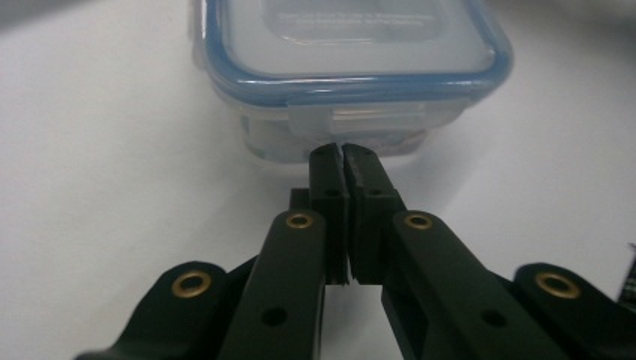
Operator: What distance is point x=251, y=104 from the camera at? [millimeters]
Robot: 92mm
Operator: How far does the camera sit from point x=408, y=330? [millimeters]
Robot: 69mm
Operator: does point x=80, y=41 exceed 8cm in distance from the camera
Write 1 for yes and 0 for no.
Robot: 1
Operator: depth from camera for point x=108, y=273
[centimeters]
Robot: 10.0cm
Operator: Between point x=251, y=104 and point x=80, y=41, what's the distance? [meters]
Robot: 0.110m
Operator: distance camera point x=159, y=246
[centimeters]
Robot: 10.6cm
